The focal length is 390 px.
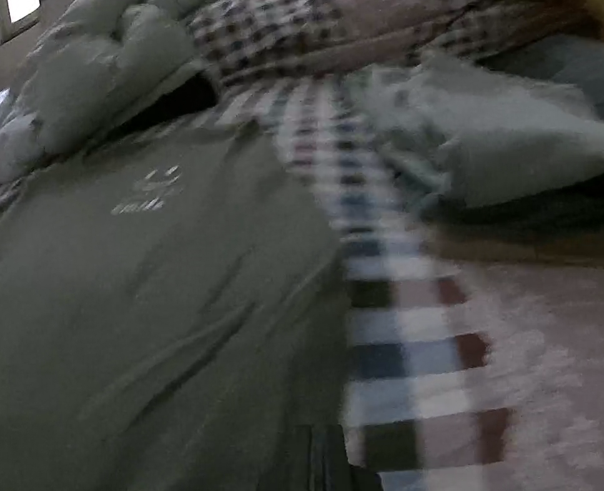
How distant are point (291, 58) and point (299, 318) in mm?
762

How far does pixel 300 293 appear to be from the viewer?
0.219 metres

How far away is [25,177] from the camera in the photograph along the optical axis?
0.627m

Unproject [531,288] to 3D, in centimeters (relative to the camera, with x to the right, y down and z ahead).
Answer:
(14.1, 2.0, 20.7)

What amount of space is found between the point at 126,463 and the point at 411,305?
17.1cm

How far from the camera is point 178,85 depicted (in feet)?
2.087

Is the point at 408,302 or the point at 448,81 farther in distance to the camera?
the point at 448,81

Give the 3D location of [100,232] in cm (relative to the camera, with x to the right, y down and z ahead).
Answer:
(-19.1, -2.1, 33.4)

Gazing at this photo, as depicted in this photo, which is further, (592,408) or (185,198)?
(185,198)

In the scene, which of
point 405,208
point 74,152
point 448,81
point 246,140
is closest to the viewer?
point 405,208

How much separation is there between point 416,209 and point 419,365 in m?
0.143

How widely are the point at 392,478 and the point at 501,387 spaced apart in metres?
0.071

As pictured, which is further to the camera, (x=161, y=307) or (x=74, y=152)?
(x=74, y=152)

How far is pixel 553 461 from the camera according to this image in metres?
0.120

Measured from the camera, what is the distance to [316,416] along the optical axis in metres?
0.155

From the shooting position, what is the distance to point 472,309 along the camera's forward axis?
20.2 cm

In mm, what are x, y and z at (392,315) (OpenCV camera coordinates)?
(50, 38, 207)

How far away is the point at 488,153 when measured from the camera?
0.209 m

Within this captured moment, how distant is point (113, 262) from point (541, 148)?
1.028 ft

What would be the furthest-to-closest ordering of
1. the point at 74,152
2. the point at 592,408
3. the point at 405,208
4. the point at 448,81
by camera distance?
the point at 74,152, the point at 448,81, the point at 405,208, the point at 592,408

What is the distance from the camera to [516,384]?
0.155 metres

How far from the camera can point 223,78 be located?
0.825 meters

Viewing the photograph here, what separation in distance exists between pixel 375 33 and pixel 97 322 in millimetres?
828
